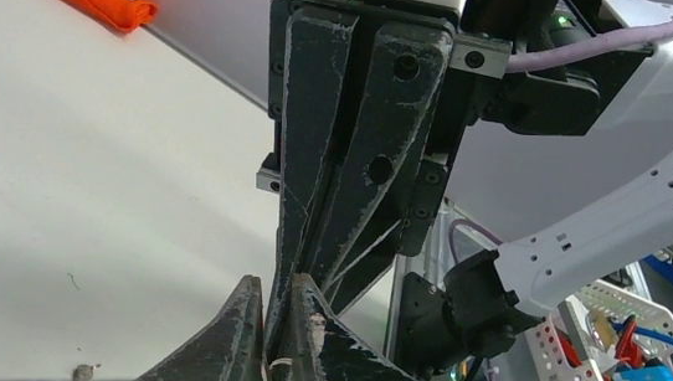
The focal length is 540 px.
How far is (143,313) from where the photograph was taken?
44.0 centimetres

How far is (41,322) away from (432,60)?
1.187 feet

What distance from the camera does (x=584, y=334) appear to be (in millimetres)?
699

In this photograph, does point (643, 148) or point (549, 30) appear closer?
point (549, 30)

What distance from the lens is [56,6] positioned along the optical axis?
0.612m

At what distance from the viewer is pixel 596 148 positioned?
0.798 metres

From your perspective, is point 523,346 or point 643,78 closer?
point 643,78

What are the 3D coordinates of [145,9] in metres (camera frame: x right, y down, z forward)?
(-0.253, -0.240, 0.696)

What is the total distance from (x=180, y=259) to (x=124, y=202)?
0.077 metres

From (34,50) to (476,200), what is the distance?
65.6 cm

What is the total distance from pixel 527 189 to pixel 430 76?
0.738 m

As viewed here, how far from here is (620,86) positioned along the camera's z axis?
0.960 ft

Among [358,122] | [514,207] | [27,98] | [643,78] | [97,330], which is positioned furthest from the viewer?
[514,207]

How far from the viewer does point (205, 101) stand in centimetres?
66.9

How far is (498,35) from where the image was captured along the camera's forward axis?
0.819 feet

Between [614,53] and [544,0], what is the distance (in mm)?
57

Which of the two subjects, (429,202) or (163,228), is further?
(163,228)

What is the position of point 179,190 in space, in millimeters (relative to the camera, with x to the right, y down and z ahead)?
(-166, 0, 551)

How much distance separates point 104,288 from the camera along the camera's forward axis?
432mm

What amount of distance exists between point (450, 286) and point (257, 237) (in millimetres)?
207

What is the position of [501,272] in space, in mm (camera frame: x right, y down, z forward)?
(155, 79, 525)

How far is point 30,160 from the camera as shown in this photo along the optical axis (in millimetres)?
463

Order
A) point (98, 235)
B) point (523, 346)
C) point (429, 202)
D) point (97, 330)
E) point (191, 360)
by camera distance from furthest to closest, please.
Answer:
point (523, 346) → point (98, 235) → point (97, 330) → point (429, 202) → point (191, 360)
